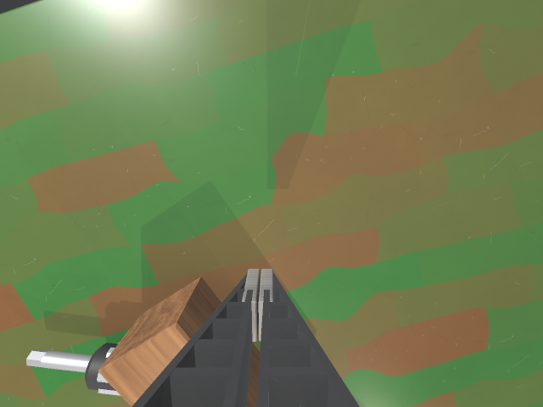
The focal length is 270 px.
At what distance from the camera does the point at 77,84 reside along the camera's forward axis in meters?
0.16

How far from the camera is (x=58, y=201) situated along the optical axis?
0.17 m

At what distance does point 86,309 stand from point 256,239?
0.428ft

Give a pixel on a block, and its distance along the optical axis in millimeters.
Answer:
[165, 342], 134 millimeters

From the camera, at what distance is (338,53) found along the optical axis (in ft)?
0.50

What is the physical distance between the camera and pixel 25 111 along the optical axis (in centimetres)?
15.9

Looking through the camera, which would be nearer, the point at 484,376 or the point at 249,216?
the point at 249,216

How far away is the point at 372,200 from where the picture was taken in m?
0.17

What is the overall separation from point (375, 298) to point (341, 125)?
0.393 ft

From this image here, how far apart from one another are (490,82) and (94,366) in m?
0.29

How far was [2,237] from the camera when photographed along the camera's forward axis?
17.5 cm

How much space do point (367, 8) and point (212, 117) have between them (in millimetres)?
106

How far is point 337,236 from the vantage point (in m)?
0.18

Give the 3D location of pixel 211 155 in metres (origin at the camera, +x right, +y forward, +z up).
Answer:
(-0.037, 0.164, 0.029)

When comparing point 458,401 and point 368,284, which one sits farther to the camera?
point 458,401

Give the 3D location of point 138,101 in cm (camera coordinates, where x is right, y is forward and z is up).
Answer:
(-7.8, 15.8, 6.0)

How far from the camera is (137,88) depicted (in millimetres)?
156
